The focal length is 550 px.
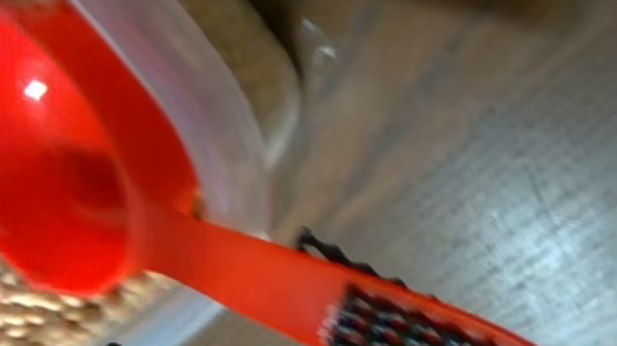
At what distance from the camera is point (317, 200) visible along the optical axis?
0.627 feet

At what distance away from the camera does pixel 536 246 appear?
16.6cm

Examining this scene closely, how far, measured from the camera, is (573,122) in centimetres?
14.6

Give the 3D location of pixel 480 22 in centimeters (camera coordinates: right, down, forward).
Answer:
(4.7, -4.1, 14.6)

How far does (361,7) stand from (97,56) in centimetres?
7.3

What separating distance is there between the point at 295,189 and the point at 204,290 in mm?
82

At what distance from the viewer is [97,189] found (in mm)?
150

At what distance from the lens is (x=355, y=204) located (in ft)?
0.61

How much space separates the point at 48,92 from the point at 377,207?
0.325 ft

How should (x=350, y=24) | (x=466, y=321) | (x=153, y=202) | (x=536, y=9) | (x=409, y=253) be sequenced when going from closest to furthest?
(x=466, y=321) → (x=153, y=202) → (x=536, y=9) → (x=350, y=24) → (x=409, y=253)

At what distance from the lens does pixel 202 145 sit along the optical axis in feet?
0.35

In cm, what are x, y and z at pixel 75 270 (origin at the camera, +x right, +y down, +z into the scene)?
(-5.7, 2.4, 14.5)

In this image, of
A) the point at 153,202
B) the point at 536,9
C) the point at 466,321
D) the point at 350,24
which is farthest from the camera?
the point at 350,24

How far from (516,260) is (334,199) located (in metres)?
0.06

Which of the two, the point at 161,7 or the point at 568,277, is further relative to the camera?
the point at 568,277

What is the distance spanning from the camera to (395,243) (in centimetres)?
18.6

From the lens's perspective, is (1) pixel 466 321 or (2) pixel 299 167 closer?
(1) pixel 466 321

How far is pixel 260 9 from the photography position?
17.0 cm

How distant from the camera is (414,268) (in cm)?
18.7

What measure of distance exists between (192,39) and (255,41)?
0.176 ft

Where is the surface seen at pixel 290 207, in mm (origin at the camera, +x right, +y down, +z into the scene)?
(-5, 12, 197)

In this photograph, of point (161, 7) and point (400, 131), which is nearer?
point (161, 7)

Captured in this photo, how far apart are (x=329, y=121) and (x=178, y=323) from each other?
0.247ft
